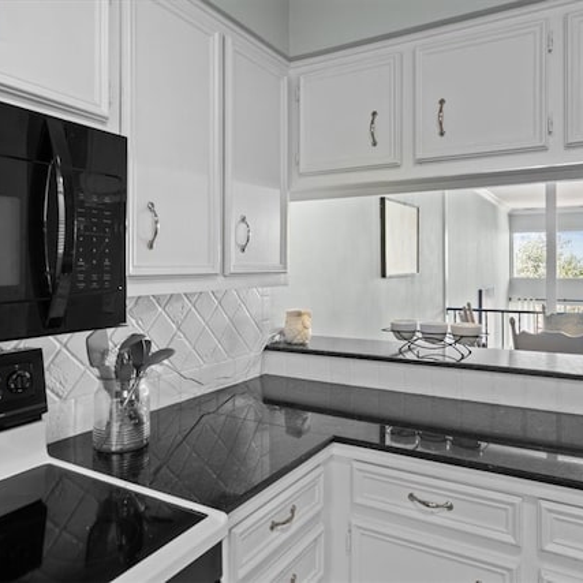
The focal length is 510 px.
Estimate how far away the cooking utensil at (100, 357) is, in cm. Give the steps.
Opposite edges: (97, 330), (101, 379)
Real size ≈ 12.7 cm
Size in pixels = √((101 − 97)² + (379 − 330)²) = 49 px
Depth = focal length × real size / size in pixels = 510 × 12.7 / 49 = 132.2 cm
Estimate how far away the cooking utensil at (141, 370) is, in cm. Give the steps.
Opposite edges: (167, 347), (124, 404)
Real size ≈ 18.8 cm
Size in pixels = √((167 − 124)² + (404 − 347)²) = 71 px
Depth = focal length × real size / size in pixels = 510 × 18.8 / 71 = 135.0 cm
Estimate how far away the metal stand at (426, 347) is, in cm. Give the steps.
Opposite edges: (400, 344), (472, 348)
Real size ≈ 28.7 cm
Size in pixels = √((472 − 400)² + (348 − 344)²) = 72 px
Depth = focal length × real size / size in pixels = 510 × 28.7 / 72 = 203.3 cm
